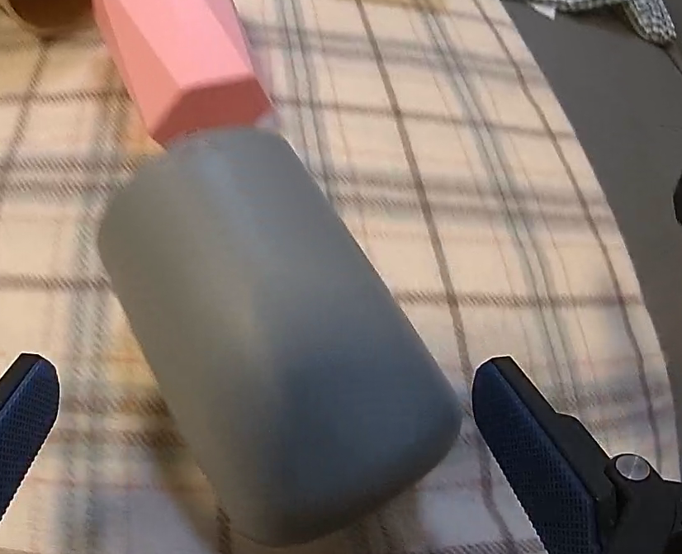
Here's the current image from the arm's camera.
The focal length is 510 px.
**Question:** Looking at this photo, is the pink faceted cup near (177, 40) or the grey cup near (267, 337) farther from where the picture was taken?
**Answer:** pink faceted cup

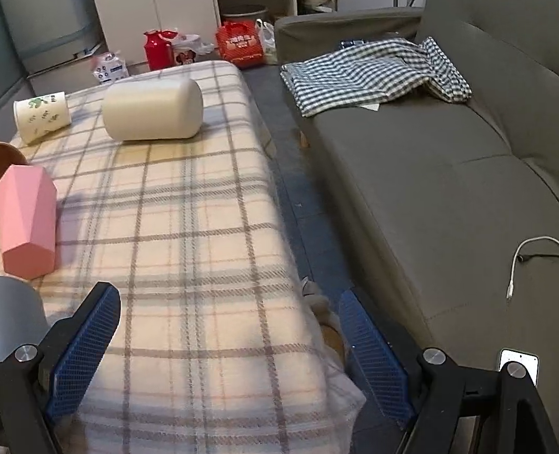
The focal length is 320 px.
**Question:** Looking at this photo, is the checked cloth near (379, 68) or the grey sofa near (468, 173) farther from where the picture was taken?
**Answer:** checked cloth

